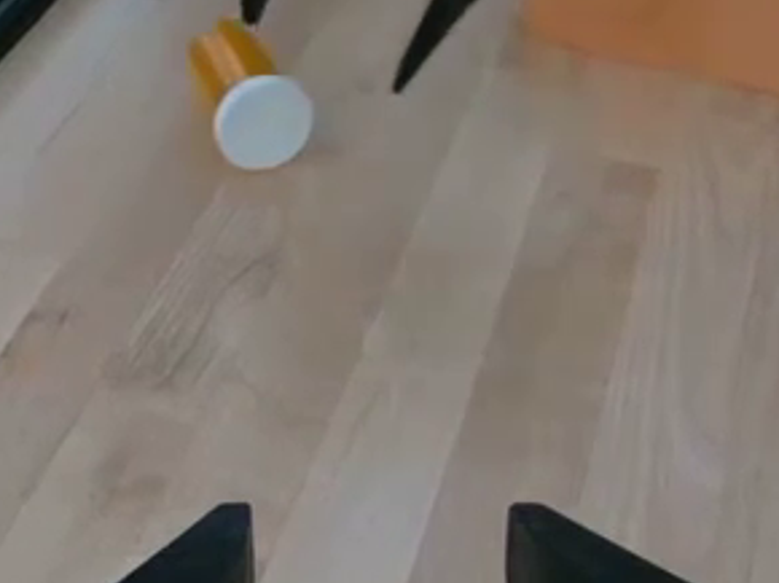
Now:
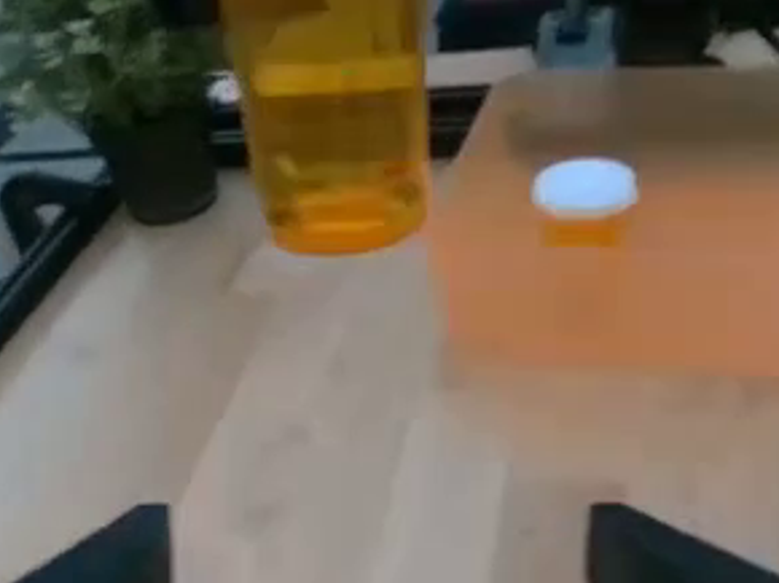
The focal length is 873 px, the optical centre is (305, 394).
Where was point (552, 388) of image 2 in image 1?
[608, 80]
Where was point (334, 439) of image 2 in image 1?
[400, 97]
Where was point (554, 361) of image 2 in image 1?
[615, 56]
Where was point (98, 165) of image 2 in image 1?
out of view
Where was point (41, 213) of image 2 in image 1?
out of view
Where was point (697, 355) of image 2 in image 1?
[748, 66]
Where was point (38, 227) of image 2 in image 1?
out of view
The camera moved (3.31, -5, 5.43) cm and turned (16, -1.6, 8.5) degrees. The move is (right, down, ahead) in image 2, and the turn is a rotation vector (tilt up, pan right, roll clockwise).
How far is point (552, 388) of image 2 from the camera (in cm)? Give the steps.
In image 1: (608, 80)
Lens distortion: small
Corrected for the turn = (608, 80) rotated by (-16, 1.6, -8.5) degrees = (586, 294)
Disparity in y = 294 - 388 = -94 px
Pixels from centre = 294 - 394 = -100 px
Depth = (focal length · move down - pixels from centre · move ahead) / disparity = (873 · (-5) - (-100) · 5.43) / (-94) = (-4365 - (-543)) / (-94) = -3822 / (-94) = 40.7 cm
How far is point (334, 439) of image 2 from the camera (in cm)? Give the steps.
In image 1: (400, 97)
Lens distortion: small
Corrected for the turn = (400, 97) rotated by (-16, 1.6, -8.5) degrees = (394, 338)
Disparity in y = 338 - 439 = -101 px
Pixels from centre = 338 - 394 = -56 px
Depth = (focal length · move down - pixels from centre · move ahead) / disparity = (873 · (-5) - (-56) · 5.43) / (-101) = (-4365 - (-304.08)) / (-101) = -4060.92 / (-101) = 40.2 cm
